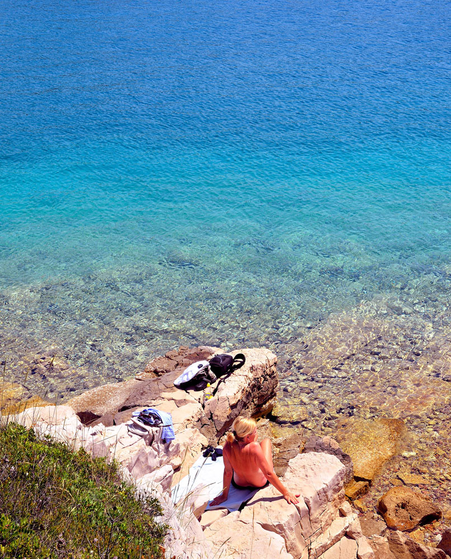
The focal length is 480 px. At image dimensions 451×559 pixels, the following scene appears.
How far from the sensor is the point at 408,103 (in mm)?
25703

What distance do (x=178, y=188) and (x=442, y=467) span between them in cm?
1525

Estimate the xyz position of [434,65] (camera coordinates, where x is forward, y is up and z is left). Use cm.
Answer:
(2964, 1313, -1279)

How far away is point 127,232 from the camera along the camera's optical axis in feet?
56.9

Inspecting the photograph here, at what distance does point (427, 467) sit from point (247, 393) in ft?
10.1

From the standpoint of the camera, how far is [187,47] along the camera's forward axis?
33.4 meters

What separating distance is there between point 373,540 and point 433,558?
0.68 m

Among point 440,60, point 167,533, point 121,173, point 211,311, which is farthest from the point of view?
point 440,60

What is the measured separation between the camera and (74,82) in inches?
1111

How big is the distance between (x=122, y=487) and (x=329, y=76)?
28402mm

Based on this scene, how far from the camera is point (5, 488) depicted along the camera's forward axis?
4125 mm

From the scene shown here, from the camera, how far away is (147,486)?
5242 mm

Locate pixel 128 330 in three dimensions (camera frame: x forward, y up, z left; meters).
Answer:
(11.78, -1.25, 2.36)

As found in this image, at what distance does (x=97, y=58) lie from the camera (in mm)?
32062

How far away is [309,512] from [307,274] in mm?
9232

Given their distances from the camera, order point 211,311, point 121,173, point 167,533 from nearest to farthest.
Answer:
point 167,533 < point 211,311 < point 121,173

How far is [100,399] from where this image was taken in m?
8.99

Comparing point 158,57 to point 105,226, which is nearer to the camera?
point 105,226

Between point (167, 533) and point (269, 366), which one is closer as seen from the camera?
point (167, 533)

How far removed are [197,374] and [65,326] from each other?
5084mm

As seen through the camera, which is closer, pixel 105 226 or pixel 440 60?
pixel 105 226

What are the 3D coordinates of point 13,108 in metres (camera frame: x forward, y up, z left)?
(25.38, 8.98, 11.09)

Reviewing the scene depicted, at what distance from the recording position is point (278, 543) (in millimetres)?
4945
